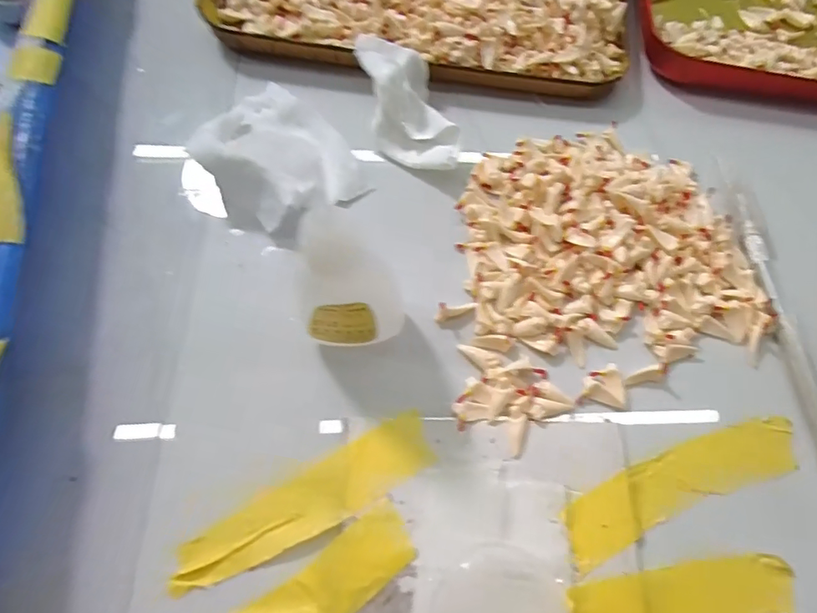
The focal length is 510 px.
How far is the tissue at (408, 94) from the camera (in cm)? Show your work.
Endpoints: (394, 43), (425, 169)
True size ≈ 5.6 cm
Size in pixels = √((425 − 394)² + (169 − 43)²) = 130 px
Depth = focal length × true size ÷ size in pixels = 510 × 5.6 ÷ 130 = 22.0 cm
